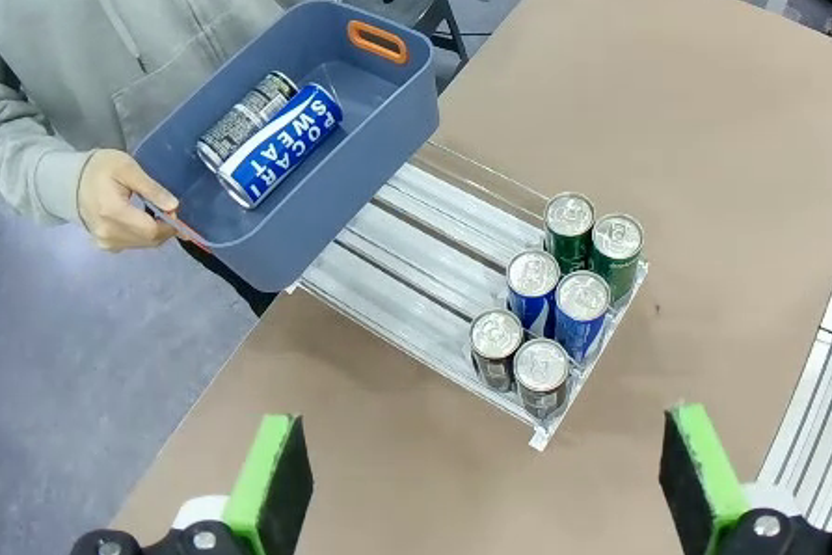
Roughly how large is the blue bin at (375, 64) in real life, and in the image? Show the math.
True size ≈ 29.2 cm
Opposite edges: (194, 238), (391, 25)
Apparent size = sqrt((391 - 194)^2 + (238 - 25)^2) = 290 px
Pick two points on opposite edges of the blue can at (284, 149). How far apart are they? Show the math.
True size ≈ 4.9 cm
Opposite edges: (264, 129), (299, 165)
Apparent size = sqrt((299 - 264)^2 + (165 - 129)^2) = 50 px
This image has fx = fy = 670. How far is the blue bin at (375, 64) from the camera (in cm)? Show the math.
Distance = focal length * true size / apparent size = 670 * 29.2 / 290 = 67.5 cm
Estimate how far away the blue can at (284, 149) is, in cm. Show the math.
Distance = focal length * true size / apparent size = 670 * 4.9 / 50 = 65.7 cm
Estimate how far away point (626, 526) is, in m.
0.635
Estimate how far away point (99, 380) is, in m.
1.689
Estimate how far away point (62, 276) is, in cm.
189.0
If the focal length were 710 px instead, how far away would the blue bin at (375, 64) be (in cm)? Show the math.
Distance = focal length * true size / apparent size = 710 * 29.2 / 290 = 71.5 cm
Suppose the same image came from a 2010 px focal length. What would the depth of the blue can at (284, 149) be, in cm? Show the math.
Distance = focal length * true size / apparent size = 2010 * 4.9 / 50 = 197.0 cm
